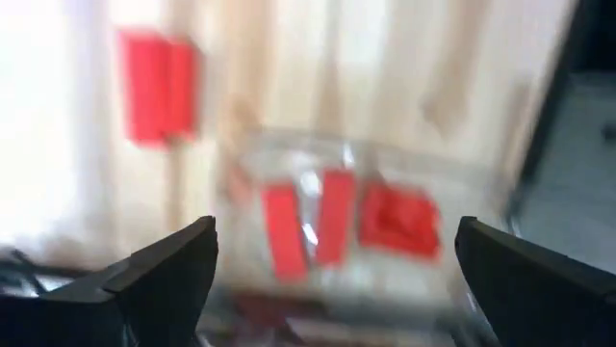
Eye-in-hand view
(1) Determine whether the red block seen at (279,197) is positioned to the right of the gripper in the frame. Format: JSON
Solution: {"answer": false}
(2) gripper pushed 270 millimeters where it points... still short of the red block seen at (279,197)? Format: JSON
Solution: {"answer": false}
